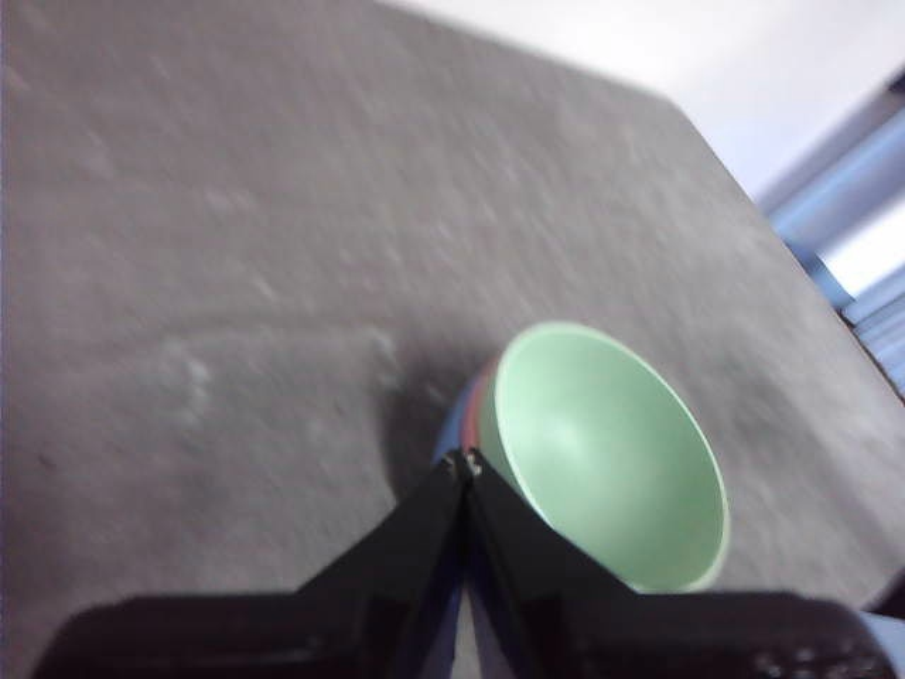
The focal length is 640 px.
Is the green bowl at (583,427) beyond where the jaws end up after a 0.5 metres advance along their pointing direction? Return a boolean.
False
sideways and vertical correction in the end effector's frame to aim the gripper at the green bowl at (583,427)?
Right by 0.077 metres, down by 0.125 metres
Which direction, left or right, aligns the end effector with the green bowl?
right
